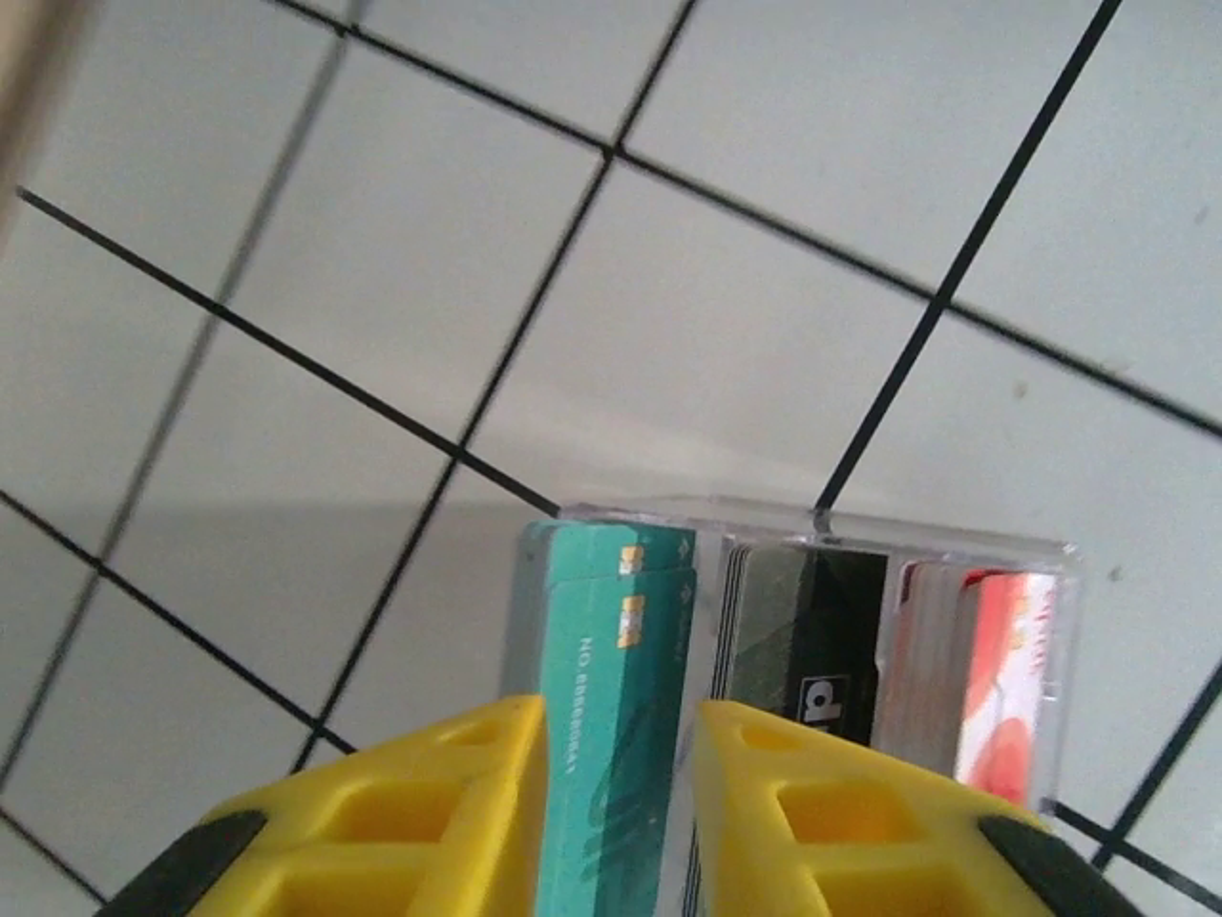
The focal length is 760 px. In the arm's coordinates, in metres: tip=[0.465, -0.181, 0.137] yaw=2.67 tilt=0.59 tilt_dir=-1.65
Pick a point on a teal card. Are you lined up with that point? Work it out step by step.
Teal card: at (592, 631)
Where the gripper would land: (694, 649)
Gap right in the picture ≈ -0.017 m
Gap up in the picture ≈ 0.006 m
Picture right, in the arm's axes = (cos(yaw), sin(yaw)) = (cos(2.67), sin(2.67)) = (-0.891, 0.454)
Picture up, in the arm's axes = (-sin(yaw), cos(yaw)) = (-0.454, -0.891)
Move = gap right × picture right + gap up × picture up = -0.017 × (-0.891, 0.454) + 0.006 × (-0.454, -0.891) = (0.012, -0.013) m
Goal = tip + move = (0.465, -0.181) + (0.012, -0.013) = (0.477, -0.194) m
Distance to move = √(0.012² + (-0.013)²) = 0.018 m
Lined up (within 0.02 m)? 0.018 < 0.02, so yes
